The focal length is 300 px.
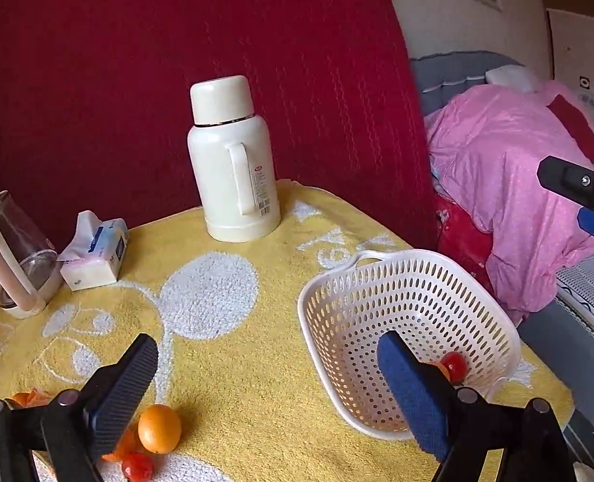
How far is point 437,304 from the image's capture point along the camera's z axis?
27.7 centimetres

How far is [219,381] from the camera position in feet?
0.83

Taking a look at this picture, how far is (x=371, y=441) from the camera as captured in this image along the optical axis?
0.19 meters

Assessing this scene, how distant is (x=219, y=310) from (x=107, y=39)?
3.170ft

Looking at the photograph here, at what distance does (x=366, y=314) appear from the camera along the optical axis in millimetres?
290

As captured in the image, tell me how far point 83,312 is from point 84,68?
2.754 ft

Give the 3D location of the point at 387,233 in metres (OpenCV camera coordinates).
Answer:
(0.145, -0.013, 0.456)

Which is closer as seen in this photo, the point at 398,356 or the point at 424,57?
the point at 398,356

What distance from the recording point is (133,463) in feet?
0.52

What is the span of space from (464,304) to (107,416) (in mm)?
285

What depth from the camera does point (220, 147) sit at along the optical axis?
0.37 metres

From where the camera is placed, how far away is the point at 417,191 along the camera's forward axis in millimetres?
1177

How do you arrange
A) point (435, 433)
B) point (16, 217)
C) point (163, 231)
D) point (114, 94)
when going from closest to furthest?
point (435, 433) → point (16, 217) → point (163, 231) → point (114, 94)

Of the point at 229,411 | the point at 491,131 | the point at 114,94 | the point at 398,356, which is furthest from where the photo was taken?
the point at 491,131

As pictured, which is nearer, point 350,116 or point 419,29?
point 350,116

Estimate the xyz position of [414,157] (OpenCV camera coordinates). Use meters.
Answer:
(0.497, -0.347, 1.129)

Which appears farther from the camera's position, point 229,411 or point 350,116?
point 350,116

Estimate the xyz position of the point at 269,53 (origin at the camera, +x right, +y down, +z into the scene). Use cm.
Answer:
(-7.8, -64.0, 85.8)

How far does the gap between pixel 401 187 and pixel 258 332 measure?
1.01 m

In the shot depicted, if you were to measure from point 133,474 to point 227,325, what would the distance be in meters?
0.19

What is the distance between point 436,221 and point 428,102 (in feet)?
2.02

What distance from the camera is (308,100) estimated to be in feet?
3.10

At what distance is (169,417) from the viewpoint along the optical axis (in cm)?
19.4
